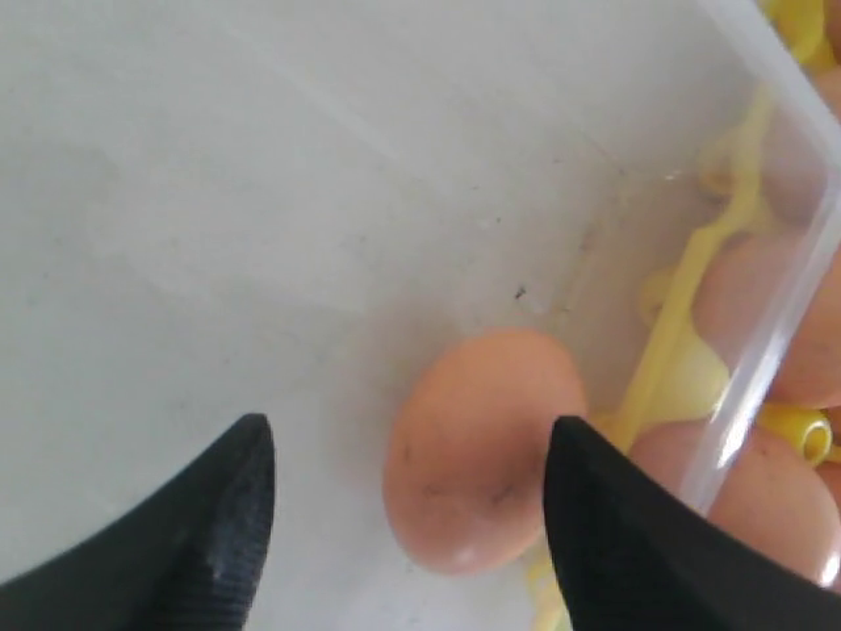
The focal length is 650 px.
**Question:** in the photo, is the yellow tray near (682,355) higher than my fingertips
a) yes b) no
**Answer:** a) yes

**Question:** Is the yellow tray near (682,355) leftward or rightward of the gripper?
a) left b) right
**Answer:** b) right

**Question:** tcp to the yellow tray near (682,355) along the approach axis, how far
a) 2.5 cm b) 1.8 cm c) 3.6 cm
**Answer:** c) 3.6 cm

